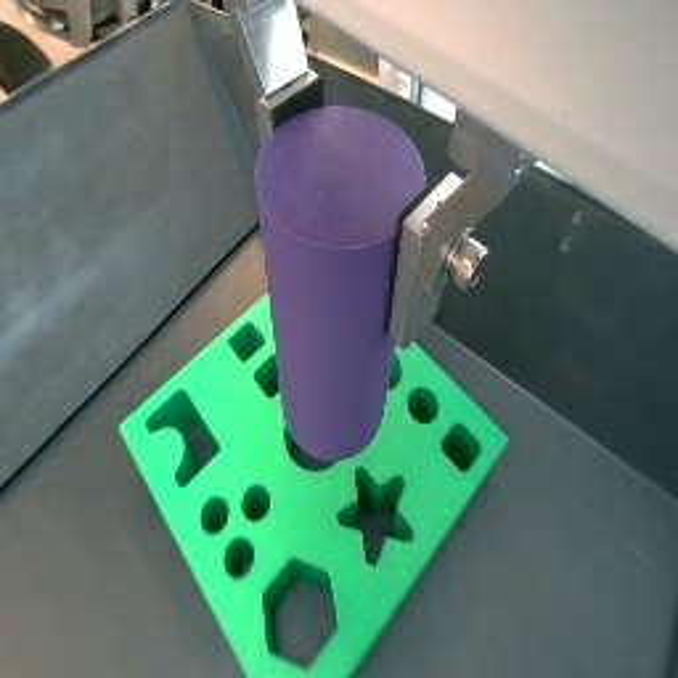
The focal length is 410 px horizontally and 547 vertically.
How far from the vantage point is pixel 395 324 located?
136 mm

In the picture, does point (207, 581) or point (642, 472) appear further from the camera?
point (642, 472)

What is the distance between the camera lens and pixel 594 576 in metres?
0.332

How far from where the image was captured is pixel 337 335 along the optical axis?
0.439 feet

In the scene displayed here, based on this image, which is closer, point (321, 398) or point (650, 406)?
point (321, 398)

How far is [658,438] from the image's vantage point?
348 mm

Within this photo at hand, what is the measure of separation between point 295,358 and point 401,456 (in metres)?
0.202

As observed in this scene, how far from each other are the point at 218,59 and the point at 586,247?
43.0cm

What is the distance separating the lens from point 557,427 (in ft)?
1.281

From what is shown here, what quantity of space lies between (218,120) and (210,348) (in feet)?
0.786

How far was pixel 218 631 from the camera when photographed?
32.0 centimetres

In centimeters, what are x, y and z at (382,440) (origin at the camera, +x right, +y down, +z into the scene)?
(4.2, 6.2, 33.5)

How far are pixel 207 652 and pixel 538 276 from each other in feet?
1.175

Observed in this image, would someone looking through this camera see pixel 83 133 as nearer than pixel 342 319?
No

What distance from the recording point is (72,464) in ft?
1.260

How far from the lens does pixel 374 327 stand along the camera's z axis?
13.6cm

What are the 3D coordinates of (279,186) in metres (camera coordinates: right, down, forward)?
(-0.015, -0.033, 0.121)

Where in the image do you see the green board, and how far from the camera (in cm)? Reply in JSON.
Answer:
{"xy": [427, 509], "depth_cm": 31.0}
